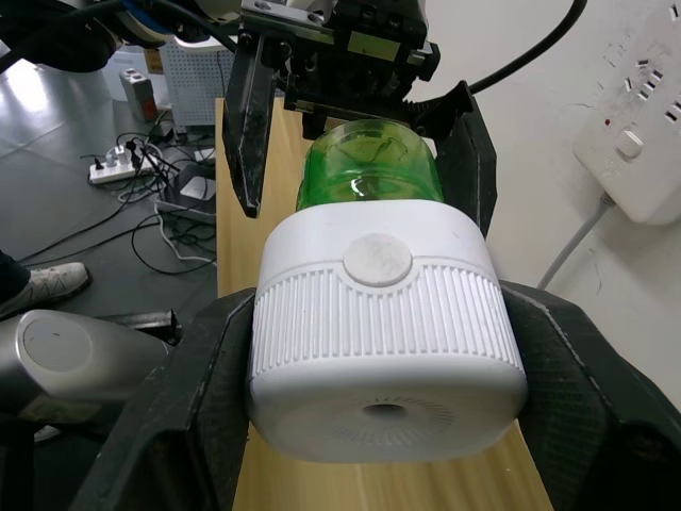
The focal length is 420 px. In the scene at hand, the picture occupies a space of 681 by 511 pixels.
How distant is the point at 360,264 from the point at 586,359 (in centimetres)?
3.8

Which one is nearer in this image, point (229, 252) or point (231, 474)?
point (231, 474)

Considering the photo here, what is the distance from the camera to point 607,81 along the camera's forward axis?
29.6 cm

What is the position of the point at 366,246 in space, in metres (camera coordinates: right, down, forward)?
(0.005, -0.002, 0.076)

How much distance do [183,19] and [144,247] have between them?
3.552ft

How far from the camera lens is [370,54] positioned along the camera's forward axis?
0.511ft

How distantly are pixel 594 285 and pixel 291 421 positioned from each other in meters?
0.330

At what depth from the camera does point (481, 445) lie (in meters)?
0.091

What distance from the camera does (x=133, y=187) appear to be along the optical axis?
1.353 meters

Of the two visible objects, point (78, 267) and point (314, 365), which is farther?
point (78, 267)

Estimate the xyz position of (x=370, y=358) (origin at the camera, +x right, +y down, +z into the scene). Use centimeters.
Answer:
(0.4, 1.6, 6.5)

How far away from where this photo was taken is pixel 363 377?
0.212 ft

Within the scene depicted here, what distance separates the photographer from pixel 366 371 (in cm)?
6.4

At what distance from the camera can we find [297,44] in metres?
0.152

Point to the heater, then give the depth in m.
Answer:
(383,352), 0.065 m

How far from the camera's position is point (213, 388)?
0.208ft

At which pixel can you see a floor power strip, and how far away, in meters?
(118, 168), 1.359 meters

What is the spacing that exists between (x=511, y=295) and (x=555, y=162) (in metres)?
0.314
